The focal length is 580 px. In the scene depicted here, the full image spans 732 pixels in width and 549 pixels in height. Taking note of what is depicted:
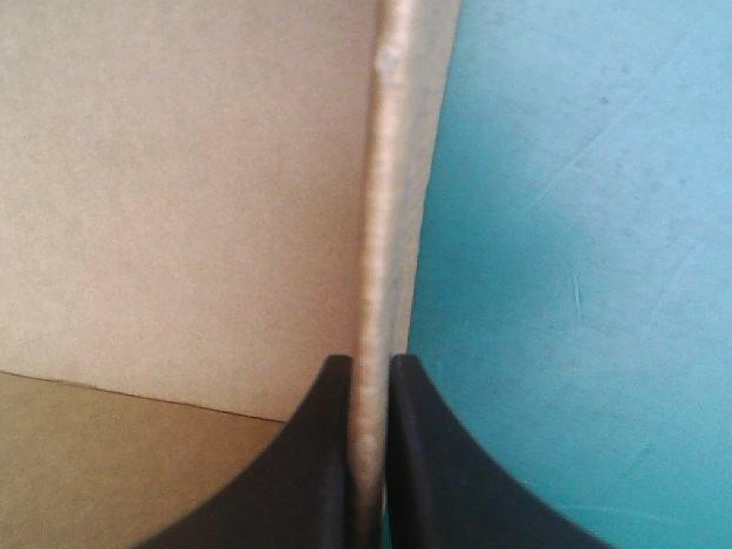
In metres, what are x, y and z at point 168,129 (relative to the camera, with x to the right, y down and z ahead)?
(-0.061, -0.045, 0.178)

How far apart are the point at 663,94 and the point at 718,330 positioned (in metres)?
0.07

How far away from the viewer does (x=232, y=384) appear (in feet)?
0.65

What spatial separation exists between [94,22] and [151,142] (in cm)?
3.8

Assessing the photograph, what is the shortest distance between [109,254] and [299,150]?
0.07 metres

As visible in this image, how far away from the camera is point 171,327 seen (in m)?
0.20

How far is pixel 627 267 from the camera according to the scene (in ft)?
0.56

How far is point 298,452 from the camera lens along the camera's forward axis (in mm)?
83

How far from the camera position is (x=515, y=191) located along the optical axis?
16.9 centimetres

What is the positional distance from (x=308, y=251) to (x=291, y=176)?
0.079 ft

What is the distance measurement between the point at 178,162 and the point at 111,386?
0.276ft

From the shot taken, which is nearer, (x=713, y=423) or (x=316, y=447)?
(x=316, y=447)

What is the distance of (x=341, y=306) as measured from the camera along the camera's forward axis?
0.607ft

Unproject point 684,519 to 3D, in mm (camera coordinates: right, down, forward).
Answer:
(100, 76, 187)

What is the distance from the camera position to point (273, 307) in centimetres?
18.9

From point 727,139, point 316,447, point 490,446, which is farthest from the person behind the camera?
point 490,446

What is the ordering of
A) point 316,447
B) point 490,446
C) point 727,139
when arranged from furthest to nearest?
point 490,446, point 727,139, point 316,447

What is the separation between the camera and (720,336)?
0.559 feet

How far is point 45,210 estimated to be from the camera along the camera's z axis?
0.19 metres

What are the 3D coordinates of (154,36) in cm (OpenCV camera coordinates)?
(-6.3, -7.1, 17.1)

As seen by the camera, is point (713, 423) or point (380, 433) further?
point (713, 423)

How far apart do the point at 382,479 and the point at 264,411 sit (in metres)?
0.11
